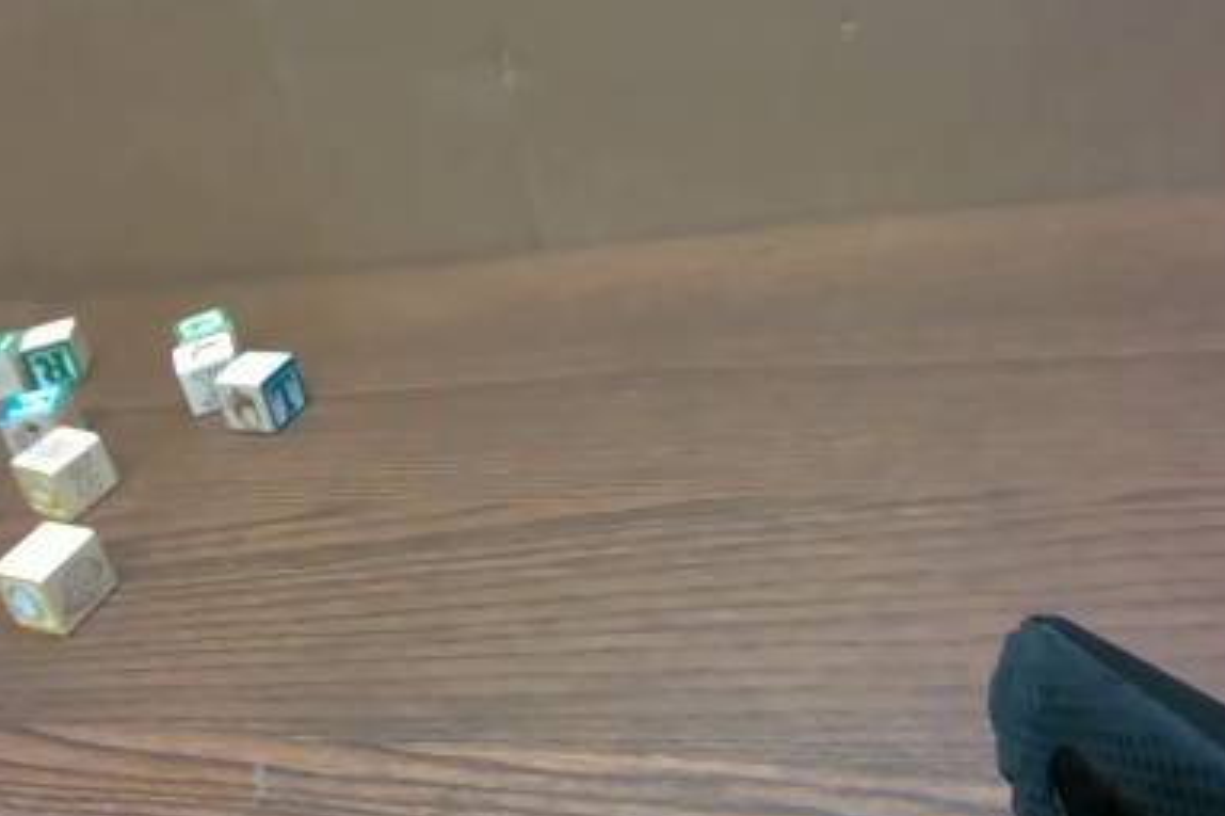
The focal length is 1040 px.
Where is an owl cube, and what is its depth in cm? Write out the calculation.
Location: (49, 577)
Opposite edges: (14, 614), (99, 541)
Apparent size = sqrt((99 - 14)^2 + (614 - 541)^2) = 112 px
Real size: about 4.2 cm
Depth = focal length * real size / apparent size = 1040 * 4.2 / 112 = 39.0 cm
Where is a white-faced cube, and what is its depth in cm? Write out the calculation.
Location: (263, 398)
Opposite edges: (219, 392), (305, 392)
Apparent size = 305 - 219 = 86 px
Real size: about 4.2 cm
Depth = focal length * real size / apparent size = 1040 * 4.2 / 86 = 50.8 cm
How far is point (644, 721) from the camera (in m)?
0.312
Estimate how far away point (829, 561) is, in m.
0.356
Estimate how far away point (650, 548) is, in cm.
38.1
